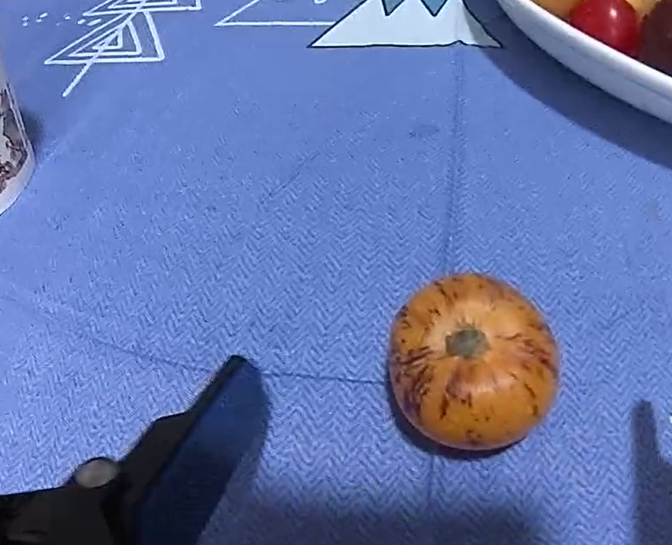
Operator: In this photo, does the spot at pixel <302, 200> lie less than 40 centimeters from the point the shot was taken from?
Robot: yes
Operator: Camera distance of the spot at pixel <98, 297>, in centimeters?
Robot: About 16.4 centimeters.
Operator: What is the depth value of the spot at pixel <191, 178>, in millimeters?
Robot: Approximately 191 millimeters.
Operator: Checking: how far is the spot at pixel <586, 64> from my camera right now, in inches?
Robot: The camera is 6.7 inches from the spot at pixel <586, 64>.
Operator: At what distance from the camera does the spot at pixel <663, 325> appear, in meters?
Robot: Depth: 0.135 meters.
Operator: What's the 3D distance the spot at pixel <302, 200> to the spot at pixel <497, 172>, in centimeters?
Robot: They're about 6.8 centimeters apart.
